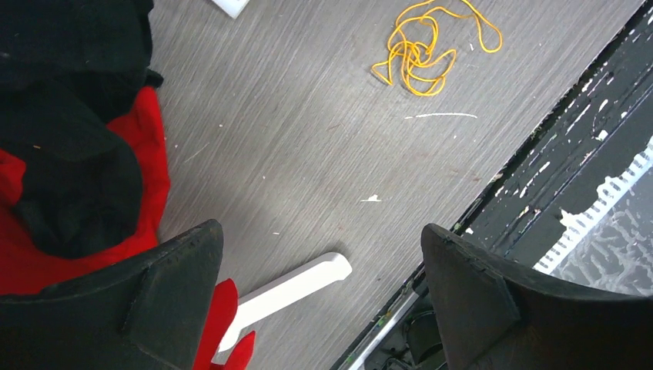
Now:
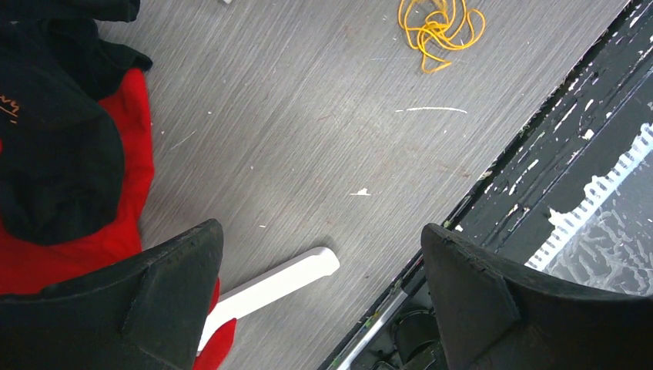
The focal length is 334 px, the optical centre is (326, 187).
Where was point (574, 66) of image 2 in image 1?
[588, 66]
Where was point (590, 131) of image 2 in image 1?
[604, 132]
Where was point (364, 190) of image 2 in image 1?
[375, 197]
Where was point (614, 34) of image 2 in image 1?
[631, 32]
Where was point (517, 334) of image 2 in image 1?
on the gripper
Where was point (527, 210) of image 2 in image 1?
[538, 211]
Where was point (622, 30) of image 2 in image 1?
[639, 27]
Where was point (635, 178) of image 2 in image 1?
[650, 178]
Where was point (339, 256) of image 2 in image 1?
[351, 260]
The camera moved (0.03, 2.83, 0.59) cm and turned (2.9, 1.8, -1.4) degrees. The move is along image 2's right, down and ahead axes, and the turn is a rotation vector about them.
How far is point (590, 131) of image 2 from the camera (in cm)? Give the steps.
Same point in image 1: (604, 132)
Lens distortion: small
With the camera's turn undone = (604, 132) rotated by (-2.9, -1.8, 1.4) degrees = (586, 157)
Disparity in y = 157 - 131 = 26 px
Pixels from centre = 157 - 187 = -30 px
Depth = (focal length * move down - pixels from centre * move ahead) / disparity = (334 * 2.83 - (-30) * 0.59) / 26 = (945.22 - (-17.7)) / 26 = 962.92 / 26 = 37.0 cm
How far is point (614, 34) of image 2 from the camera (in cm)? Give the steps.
Same point in image 1: (631, 32)
Lens distortion: small
With the camera's turn undone = (631, 32) rotated by (-2.9, -1.8, 1.4) degrees = (610, 63)
Disparity in y = 63 - 34 = 29 px
Pixels from centre = 63 - 187 = -124 px
Depth = (focal length * move down - pixels from centre * move ahead) / disparity = (334 * 2.83 - (-124) * 0.59) / 29 = (945.22 - (-73.16)) / 29 = 1018.38 / 29 = 35.1 cm
